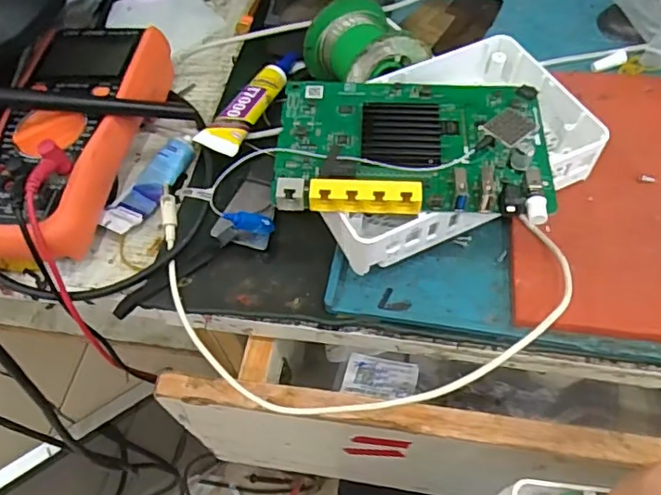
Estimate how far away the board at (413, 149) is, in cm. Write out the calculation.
Edge pixels: (277, 146), (548, 153)
Physical span ~ 14.9 cm
Apparent span = sqrt((548 - 277)**2 + (153 - 146)**2) = 271 px
Focal length ~ 580 px
Distance = focal length * physical span / apparent span = 580 * 14.9 / 271 = 31.9 cm
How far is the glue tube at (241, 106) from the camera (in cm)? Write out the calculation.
Edge pixels: (206, 147), (298, 55)
Physical span ~ 8.9 cm
Apparent span = sqrt((298 - 206)**2 + (147 - 55)**2) = 130 px
Distance = focal length * physical span / apparent span = 580 * 8.9 / 130 = 39.7 cm
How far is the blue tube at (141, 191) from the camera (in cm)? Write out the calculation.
Edge pixels: (192, 141), (111, 231)
Physical span ~ 8.0 cm
Apparent span = sqrt((192 - 111)**2 + (231 - 141)**2) = 121 px
Distance = focal length * physical span / apparent span = 580 * 8.0 / 121 = 38.3 cm
